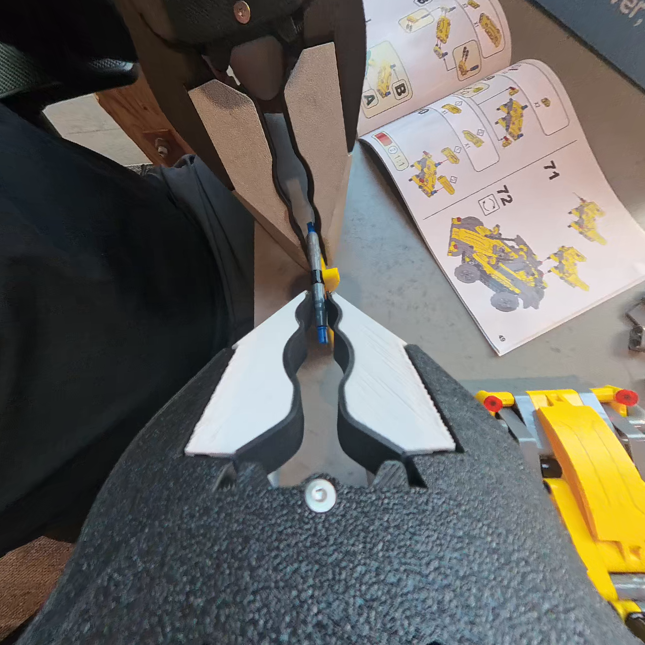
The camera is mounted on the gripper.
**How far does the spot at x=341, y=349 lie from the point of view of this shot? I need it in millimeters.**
It's about 105 millimeters away.

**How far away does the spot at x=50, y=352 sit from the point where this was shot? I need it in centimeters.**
Around 15 centimeters.

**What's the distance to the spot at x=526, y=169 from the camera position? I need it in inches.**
Depth: 7 inches.

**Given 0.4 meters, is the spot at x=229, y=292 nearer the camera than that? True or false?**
true

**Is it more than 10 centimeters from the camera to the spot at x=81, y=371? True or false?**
true

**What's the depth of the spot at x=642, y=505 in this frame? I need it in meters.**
0.11 meters from the camera.

